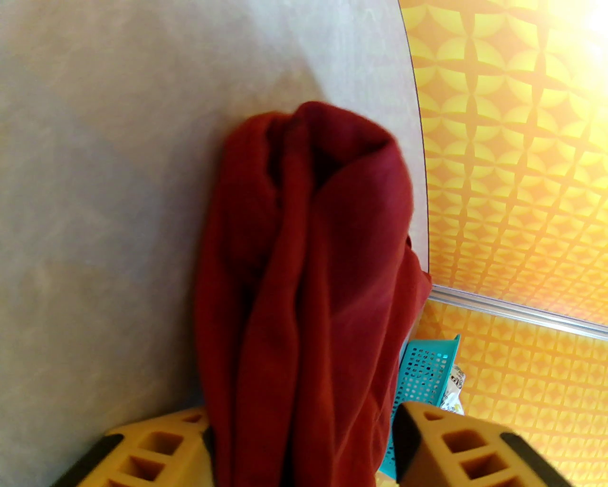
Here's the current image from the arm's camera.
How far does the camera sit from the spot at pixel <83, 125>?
48mm
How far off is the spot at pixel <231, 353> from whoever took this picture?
78mm
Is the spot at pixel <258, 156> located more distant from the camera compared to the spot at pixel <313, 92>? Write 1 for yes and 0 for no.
0
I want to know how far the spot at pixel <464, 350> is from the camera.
739mm
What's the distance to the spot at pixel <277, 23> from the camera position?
91mm
